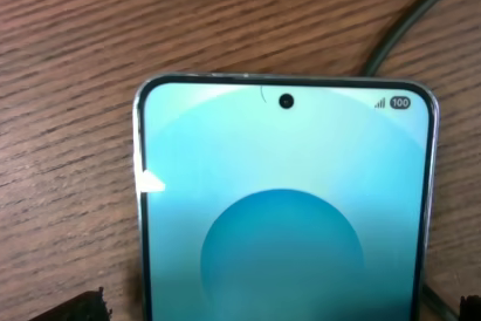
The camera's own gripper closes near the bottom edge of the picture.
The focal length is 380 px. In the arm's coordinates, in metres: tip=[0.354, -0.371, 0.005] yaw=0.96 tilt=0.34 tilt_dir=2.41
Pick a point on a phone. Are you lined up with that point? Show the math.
Phone: at (286, 260)
Where the gripper would land: (288, 312)
Gap right in the image ≈ -0.001 m
Gap up in the image ≈ 0.014 m
Image right, in the arm's axes = (cos(yaw), sin(yaw)) = (cos(0.96), sin(0.96)) = (0.574, 0.819)
Image up, in the arm's axes = (-sin(yaw), cos(yaw)) = (-0.819, 0.574)
Move = gap right × image right + gap up × image up = -0.001 × (0.574, 0.819) + 0.014 × (-0.819, 0.574) = (-0.012, 0.007) m
New position = tip + move = (0.354, -0.371) + (-0.012, 0.007) = (0.342, -0.364) m
Length of the move = √((-0.012)² + 0.007²) = 0.014 m
Lined up (within 0.02 m)? 0.014 < 0.02, so yes
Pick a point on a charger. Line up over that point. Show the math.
Charger: at (394, 36)
Where the gripper would land: (288, 312)
Gap right in the image ≈ 0.028 m
Gap up in the image ≈ 0.071 m
Image right, in the arm's axes = (cos(yaw), sin(yaw)) = (cos(0.96), sin(0.96)) = (0.574, 0.819)
Image up, in the arm's axes = (-sin(yaw), cos(yaw)) = (-0.819, 0.574)
Move = gap right × image right + gap up × image up = 0.028 × (0.574, 0.819) + 0.071 × (-0.819, 0.574) = (-0.042, 0.064) m
New position = tip + move = (0.354, -0.371) + (-0.042, 0.064) = (0.312, -0.307) m
Length of the move = √((-0.042)² + 0.064²) = 0.077 m
Already lined up (within 0.02 m)? 0.077 ≥ 0.02, so no
